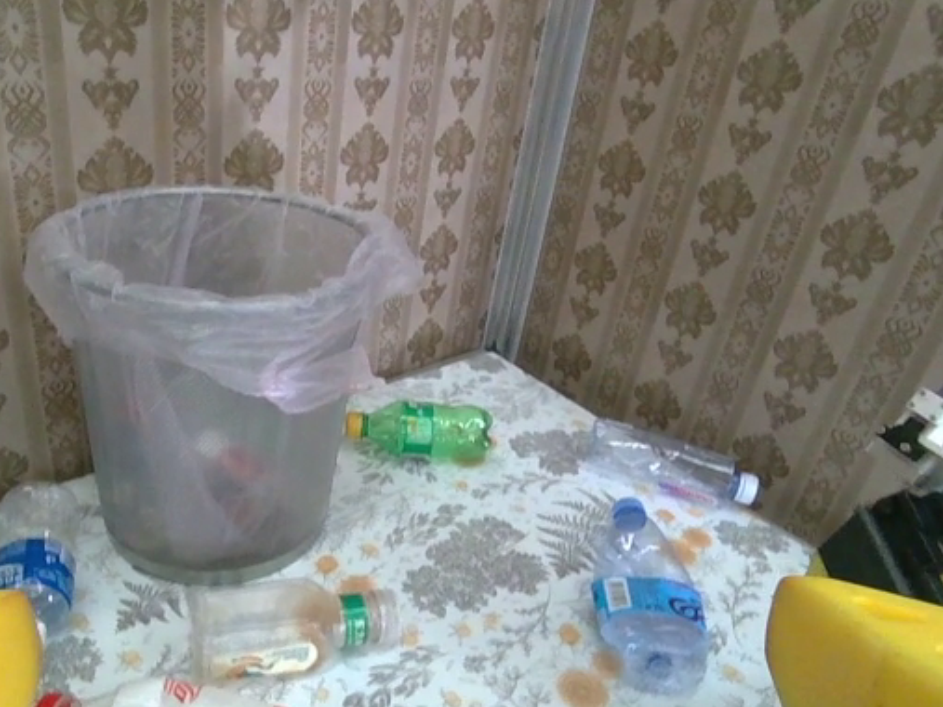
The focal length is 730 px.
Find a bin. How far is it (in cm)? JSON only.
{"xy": [212, 382], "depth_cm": 50.5}
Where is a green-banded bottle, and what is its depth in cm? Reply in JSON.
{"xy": [285, 626], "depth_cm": 53.8}
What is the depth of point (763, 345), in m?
0.815
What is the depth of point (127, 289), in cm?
46.1
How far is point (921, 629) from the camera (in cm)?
7.4
